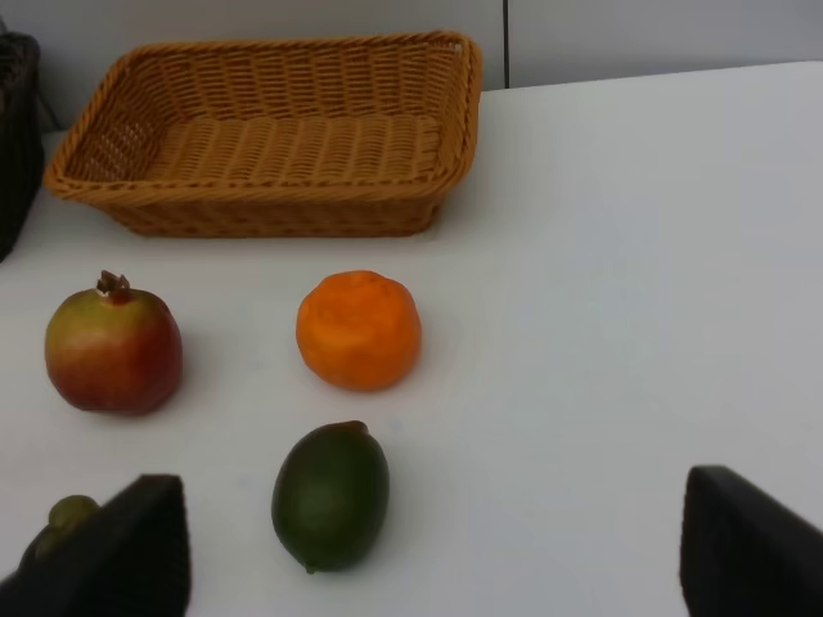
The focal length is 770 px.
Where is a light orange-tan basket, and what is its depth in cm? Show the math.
Position in the image: (256, 212)
Edge pixels: (58, 147), (477, 131)
Size in the image = sqrt((477 - 58)**2 + (147 - 131)**2) = 419 px
Actual size ~ 30.2 cm
Depth = focal length * actual size / size in the image = 770 * 30.2 / 419 = 55.5 cm
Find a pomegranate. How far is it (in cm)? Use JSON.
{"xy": [113, 348], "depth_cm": 42.4}
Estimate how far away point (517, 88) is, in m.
0.71
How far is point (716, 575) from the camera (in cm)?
10.6
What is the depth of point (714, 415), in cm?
43.0
